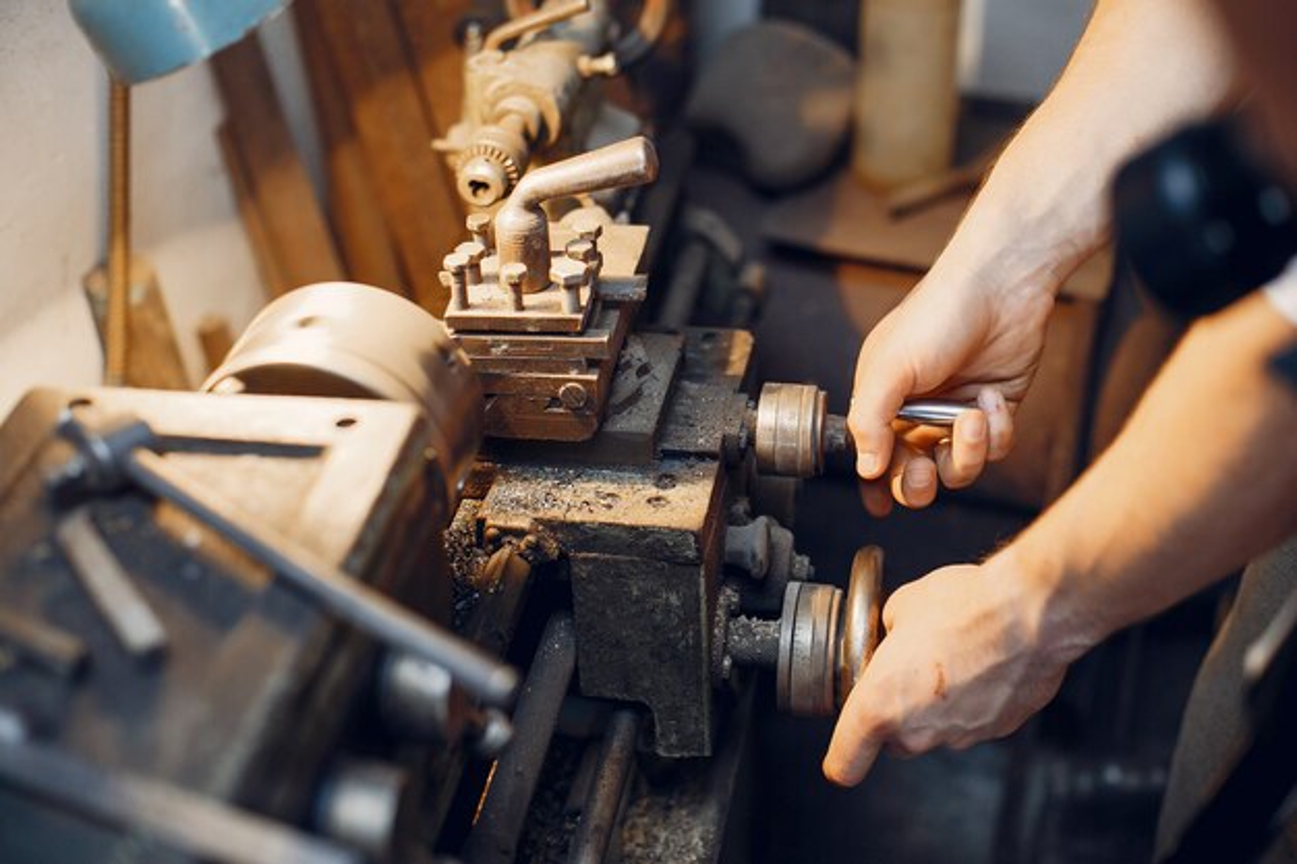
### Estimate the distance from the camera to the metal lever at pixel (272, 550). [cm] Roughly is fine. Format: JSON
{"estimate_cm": 82}

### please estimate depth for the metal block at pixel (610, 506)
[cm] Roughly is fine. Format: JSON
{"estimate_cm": 101}

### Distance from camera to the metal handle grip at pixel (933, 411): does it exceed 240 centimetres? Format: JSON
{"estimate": false}

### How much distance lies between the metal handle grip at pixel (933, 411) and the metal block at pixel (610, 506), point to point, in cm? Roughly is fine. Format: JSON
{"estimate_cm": 19}

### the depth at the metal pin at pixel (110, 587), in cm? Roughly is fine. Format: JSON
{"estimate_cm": 81}

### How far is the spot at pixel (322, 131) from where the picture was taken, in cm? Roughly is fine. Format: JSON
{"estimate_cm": 150}

